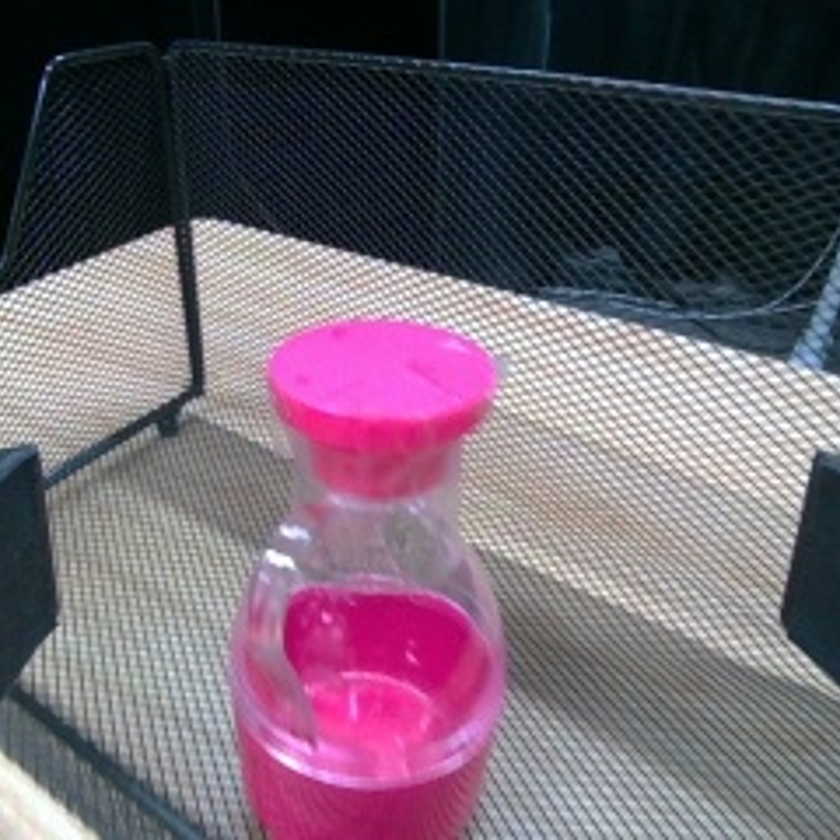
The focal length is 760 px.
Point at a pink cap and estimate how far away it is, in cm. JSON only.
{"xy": [383, 383], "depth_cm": 13.6}
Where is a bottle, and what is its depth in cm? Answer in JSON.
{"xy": [369, 638], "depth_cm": 14.9}
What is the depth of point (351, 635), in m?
0.148
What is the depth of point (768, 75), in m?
1.670
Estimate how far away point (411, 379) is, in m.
0.136
